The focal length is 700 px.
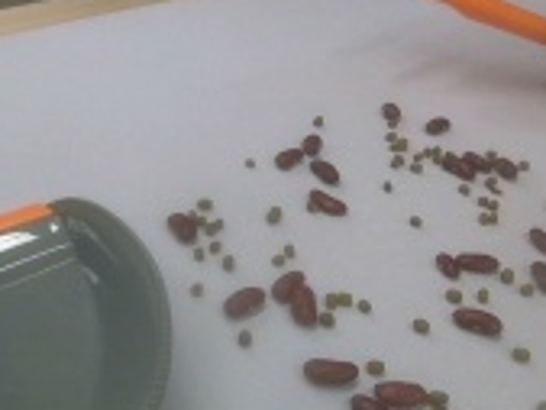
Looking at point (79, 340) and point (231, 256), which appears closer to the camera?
point (79, 340)

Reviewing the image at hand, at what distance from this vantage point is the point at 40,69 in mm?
383

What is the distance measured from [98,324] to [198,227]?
0.06m

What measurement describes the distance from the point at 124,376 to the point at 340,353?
0.07 meters

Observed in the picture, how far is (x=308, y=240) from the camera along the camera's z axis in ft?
0.90

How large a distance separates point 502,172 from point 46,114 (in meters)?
0.22

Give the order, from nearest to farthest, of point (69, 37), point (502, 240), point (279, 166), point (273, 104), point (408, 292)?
point (408, 292), point (502, 240), point (279, 166), point (273, 104), point (69, 37)

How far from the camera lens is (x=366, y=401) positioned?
8.15 inches

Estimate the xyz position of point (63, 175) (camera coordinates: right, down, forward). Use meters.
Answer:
(-0.091, -0.013, 0.298)

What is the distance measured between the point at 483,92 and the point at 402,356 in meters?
0.22

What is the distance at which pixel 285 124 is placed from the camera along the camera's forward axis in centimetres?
35.3

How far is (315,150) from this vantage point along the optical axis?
1.080ft

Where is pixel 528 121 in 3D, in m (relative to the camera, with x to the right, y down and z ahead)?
(0.134, -0.044, 0.377)

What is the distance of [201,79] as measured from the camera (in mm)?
389

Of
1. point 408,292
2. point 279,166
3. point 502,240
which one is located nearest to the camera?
point 408,292

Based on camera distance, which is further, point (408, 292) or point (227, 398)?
point (408, 292)

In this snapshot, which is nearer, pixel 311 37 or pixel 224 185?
pixel 224 185

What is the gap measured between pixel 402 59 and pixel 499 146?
0.11 metres

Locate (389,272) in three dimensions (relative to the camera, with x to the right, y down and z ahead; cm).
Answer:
(4.3, 2.5, 26.3)

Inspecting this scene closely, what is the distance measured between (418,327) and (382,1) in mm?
350

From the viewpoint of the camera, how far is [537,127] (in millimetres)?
373

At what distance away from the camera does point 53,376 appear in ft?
0.68

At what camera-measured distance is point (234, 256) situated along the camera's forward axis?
26.2cm
